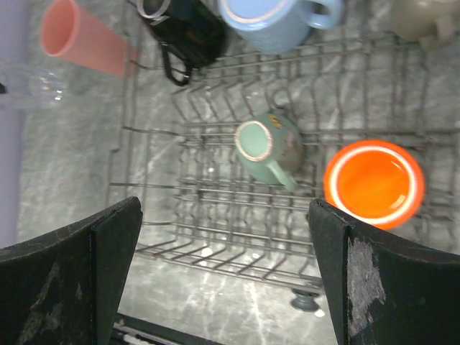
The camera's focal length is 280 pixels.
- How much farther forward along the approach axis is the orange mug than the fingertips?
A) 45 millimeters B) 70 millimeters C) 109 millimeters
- B
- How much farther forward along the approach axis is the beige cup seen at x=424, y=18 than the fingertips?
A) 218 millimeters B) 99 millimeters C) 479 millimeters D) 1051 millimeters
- A
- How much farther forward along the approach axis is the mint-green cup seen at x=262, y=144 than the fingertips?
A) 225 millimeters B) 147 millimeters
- B
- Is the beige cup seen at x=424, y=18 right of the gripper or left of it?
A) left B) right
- B
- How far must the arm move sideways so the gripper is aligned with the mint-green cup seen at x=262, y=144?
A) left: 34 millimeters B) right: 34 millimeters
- B
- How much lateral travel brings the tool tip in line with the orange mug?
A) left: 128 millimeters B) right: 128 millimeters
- B
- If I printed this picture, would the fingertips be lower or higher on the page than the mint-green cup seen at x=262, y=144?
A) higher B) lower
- B
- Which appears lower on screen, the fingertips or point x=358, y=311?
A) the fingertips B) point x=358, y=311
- B
